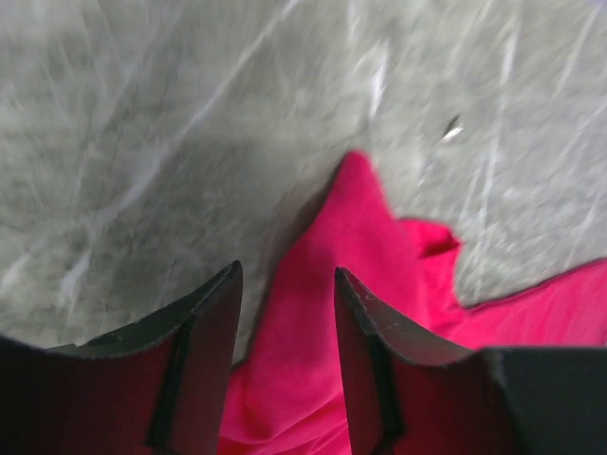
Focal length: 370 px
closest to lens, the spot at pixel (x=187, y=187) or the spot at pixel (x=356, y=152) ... The spot at pixel (x=187, y=187)
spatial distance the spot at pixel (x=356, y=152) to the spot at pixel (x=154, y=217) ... 3.6 inches
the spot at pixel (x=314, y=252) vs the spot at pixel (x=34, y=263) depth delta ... 2.0 inches
